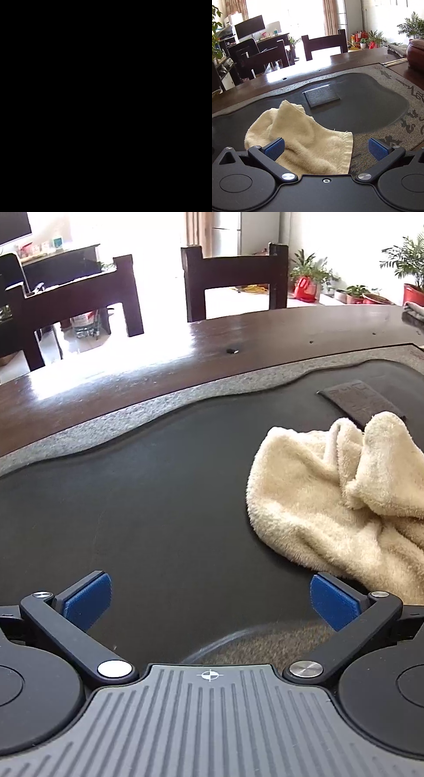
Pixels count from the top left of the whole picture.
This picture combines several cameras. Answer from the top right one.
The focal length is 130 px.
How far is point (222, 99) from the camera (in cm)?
56.9
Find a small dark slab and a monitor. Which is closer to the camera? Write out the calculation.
Small dark slab: at (322, 96), depth ≈ 46.8 cm
Monitor: at (249, 26), depth ≈ 207.9 cm
Compare the depths: 46.8 < 207.9
Closer: small dark slab
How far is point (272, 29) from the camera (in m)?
2.575
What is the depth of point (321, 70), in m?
0.648
